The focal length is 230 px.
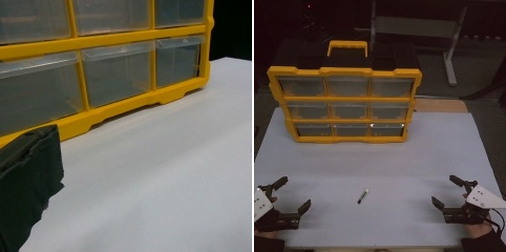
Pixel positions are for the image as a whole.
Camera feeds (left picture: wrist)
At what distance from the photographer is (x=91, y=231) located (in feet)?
0.583

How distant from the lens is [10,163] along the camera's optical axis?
0.072 metres

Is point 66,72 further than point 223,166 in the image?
Yes

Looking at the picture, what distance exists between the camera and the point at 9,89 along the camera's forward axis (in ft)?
0.863

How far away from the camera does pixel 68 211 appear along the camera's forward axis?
7.79 inches

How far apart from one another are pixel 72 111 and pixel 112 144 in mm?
73

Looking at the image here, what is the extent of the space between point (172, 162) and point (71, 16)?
0.200 metres

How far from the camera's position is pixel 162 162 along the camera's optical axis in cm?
24.7

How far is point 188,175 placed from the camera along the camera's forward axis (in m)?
0.223

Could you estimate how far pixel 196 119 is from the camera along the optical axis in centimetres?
33.1

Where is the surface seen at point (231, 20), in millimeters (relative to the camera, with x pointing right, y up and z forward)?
(358, 359, 735)

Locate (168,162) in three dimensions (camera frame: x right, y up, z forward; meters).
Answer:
(0.047, -0.040, 0.246)

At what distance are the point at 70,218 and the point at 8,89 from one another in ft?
0.519

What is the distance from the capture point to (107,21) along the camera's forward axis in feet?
0.970

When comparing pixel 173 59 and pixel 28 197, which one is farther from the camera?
pixel 173 59

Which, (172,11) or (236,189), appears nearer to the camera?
(236,189)

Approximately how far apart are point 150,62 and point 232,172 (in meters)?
0.212
